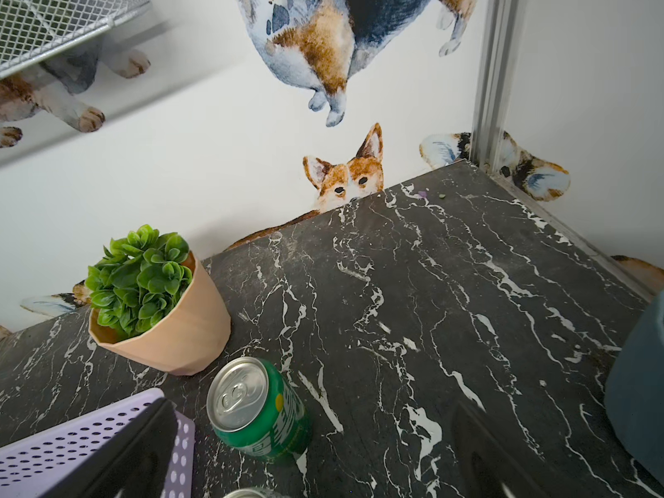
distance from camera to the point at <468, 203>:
46cm.
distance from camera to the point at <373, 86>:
44cm.
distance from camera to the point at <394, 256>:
42cm.
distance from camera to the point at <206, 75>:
38cm.
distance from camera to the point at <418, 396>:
29cm.
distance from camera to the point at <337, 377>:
32cm.
